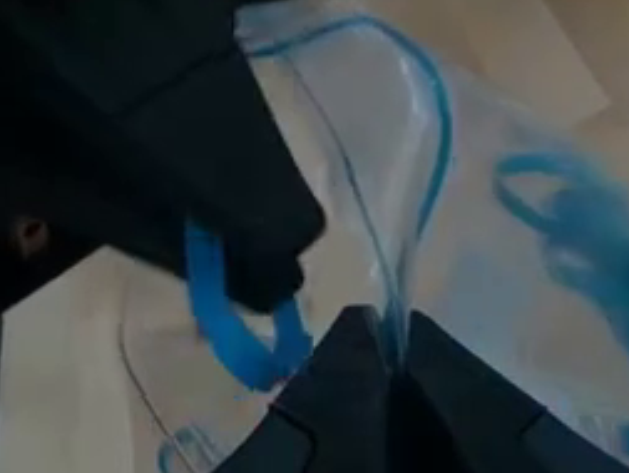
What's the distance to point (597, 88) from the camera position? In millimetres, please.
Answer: The estimated depth of point (597, 88) from the camera is 379 mm.
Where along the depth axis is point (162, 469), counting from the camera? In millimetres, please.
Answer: Along the camera's viewing axis, point (162, 469) is 421 mm out.
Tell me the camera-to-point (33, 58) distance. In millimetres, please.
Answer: Looking through the camera, point (33, 58) is about 124 mm away.
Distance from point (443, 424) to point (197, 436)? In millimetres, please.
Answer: From point (197, 436) to point (443, 424) it is 362 mm.
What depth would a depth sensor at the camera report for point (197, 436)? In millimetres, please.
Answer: From the viewpoint of this photo, point (197, 436) is 418 mm away.
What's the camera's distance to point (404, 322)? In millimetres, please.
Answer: Along the camera's viewing axis, point (404, 322) is 100 mm out.
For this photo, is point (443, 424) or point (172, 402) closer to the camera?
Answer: Comparing point (443, 424) with point (172, 402), the nearer to the camera is point (443, 424).
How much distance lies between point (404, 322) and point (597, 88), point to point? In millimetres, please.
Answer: Straight-line distance, point (404, 322) to point (597, 88): 315 mm.
